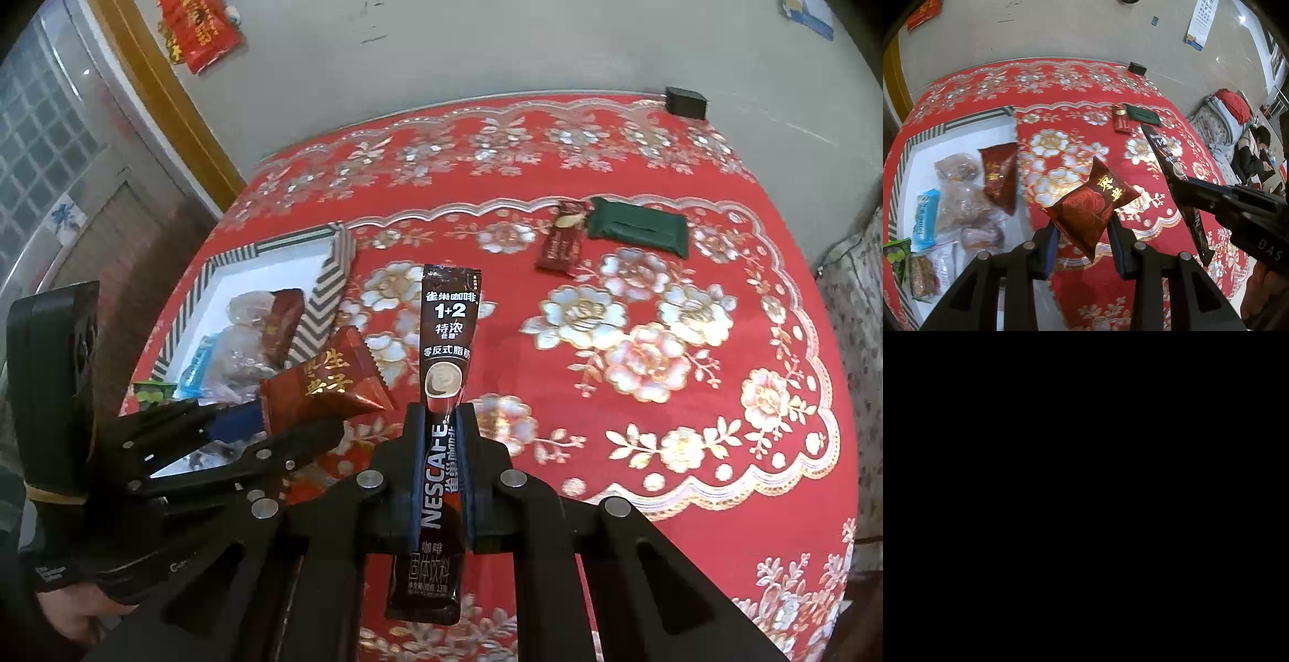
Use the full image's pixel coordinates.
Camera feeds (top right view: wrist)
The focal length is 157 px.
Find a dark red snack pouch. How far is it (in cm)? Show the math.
Pixel: (1094, 201)
Opposite edges: (1066, 237), (1122, 179)
Size in pixels = √((1122 - 1066)² + (237 - 179)²) = 81 px
Physical size ≈ 5.8 cm
Depth = focal length × physical size / size in pixels = 157 × 5.8 / 81 = 11.2 cm
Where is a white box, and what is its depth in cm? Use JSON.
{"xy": [959, 137], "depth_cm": 19.3}
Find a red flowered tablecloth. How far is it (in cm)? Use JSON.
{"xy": [1060, 127], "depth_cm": 25.1}
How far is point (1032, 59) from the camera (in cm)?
40.3
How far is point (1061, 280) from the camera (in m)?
0.140
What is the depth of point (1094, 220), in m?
0.101
